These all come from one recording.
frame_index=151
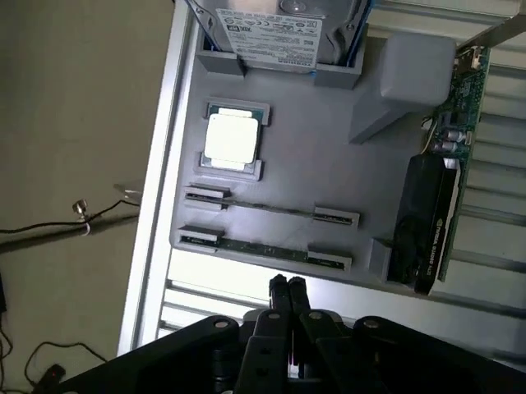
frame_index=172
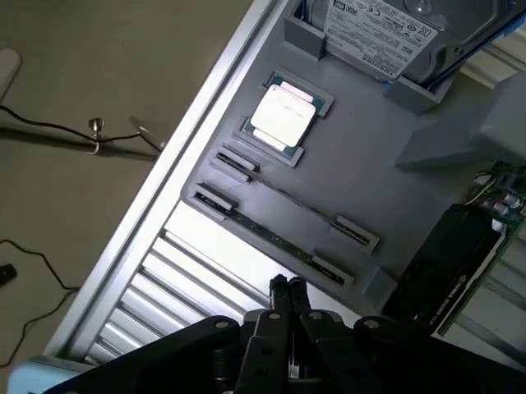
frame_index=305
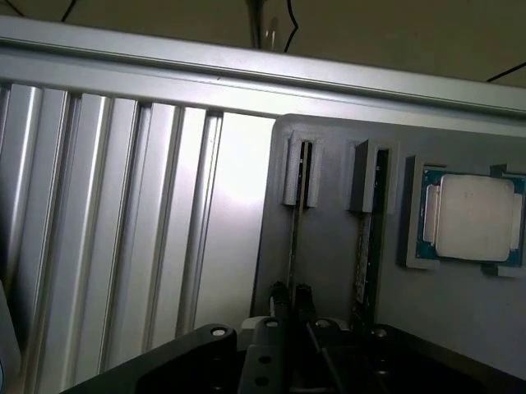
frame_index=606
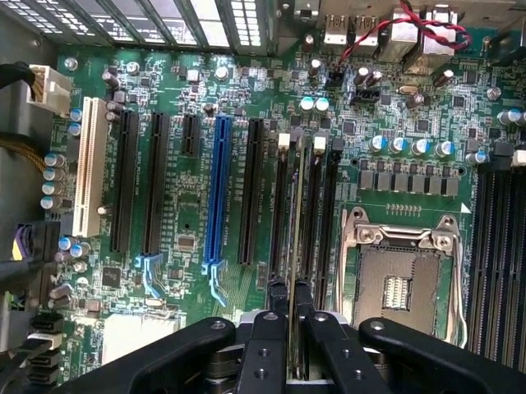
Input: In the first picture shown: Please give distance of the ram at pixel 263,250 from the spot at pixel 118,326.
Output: 1163 millimeters.
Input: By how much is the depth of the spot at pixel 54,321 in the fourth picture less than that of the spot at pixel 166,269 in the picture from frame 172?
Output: 86 millimeters.
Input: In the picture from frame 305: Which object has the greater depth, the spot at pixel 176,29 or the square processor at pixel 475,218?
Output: The spot at pixel 176,29.
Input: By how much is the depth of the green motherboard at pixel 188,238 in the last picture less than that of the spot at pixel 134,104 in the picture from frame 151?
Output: 974 millimeters.
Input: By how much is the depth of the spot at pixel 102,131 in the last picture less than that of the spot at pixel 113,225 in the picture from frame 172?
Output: 982 millimeters.
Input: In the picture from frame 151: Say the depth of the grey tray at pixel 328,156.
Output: 275 millimeters.
